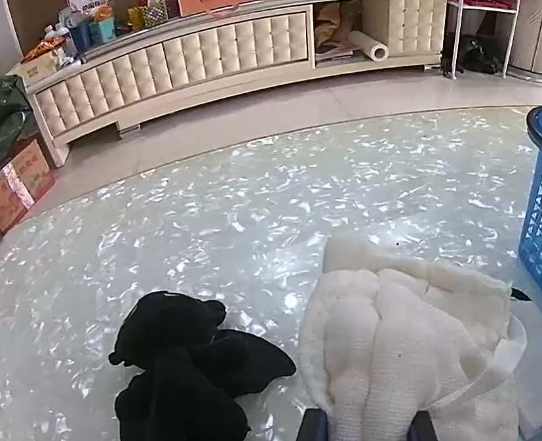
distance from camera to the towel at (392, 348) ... 3.8 in
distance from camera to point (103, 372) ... 11.2 in
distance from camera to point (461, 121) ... 18.7 in
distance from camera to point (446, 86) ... 59.9 in
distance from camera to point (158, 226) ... 15.7 in
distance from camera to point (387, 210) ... 14.2 in
